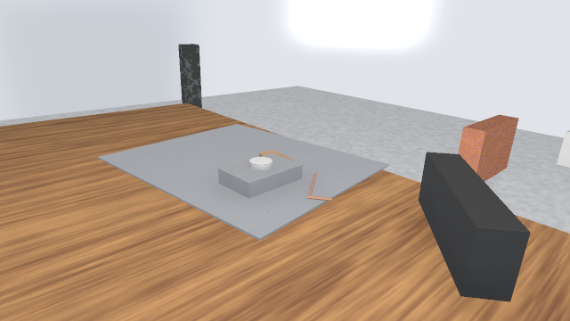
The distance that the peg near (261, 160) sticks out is 0.7 centimetres.
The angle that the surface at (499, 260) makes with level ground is 90°.
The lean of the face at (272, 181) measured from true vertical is 0°.
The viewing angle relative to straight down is 70°.
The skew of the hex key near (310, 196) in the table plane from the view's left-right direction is 80°.
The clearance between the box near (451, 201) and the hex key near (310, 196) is 10.2 centimetres.
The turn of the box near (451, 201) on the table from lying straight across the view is 82°.
